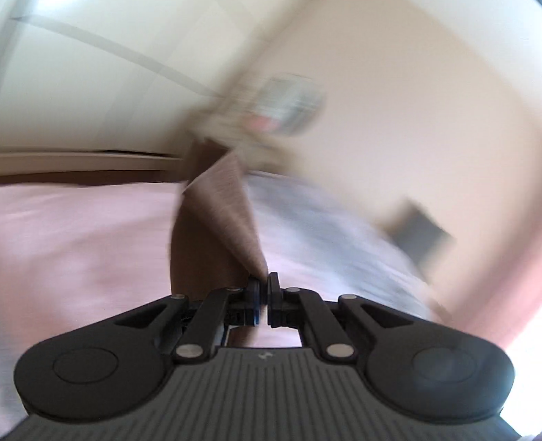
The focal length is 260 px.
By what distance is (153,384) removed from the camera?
4.6 cm

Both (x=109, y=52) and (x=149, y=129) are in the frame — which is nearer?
(x=109, y=52)

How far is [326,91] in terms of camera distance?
1728mm

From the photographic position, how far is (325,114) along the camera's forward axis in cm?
176.0

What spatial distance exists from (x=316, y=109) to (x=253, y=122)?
48.5 cm

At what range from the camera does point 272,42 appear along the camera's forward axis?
68.23 inches

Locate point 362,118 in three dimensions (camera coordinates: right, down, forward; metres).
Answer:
(0.677, -0.744, 1.702)

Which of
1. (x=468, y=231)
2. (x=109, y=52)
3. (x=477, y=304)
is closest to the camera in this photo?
(x=109, y=52)

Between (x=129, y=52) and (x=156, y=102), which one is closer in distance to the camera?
(x=129, y=52)

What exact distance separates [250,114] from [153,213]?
1522 mm

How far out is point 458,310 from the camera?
1.625 metres

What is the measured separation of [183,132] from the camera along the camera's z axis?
189.7cm

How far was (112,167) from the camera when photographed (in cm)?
148.6

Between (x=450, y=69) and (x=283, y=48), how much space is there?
1.430m

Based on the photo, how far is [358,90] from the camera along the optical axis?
5.482 ft

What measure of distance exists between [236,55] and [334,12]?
0.935 metres

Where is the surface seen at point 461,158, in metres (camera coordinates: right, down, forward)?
(1.514, -0.476, 1.575)

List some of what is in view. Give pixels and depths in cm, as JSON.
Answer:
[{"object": "pink bedspread", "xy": [81, 243], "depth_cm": 31.8}]
